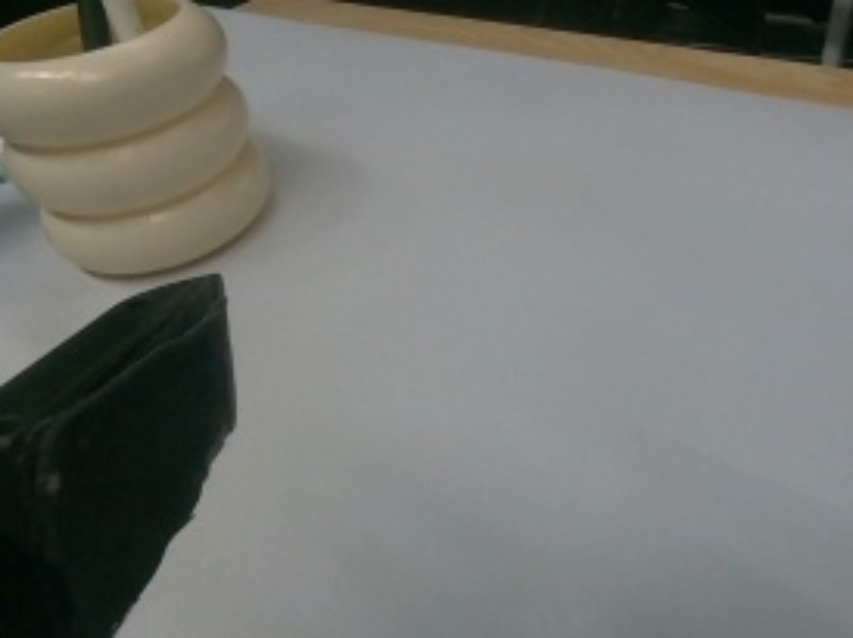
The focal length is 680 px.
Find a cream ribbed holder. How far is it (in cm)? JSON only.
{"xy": [119, 116], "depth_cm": 25.7}
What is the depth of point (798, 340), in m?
0.238
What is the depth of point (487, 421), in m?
0.224
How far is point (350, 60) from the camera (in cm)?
48.5
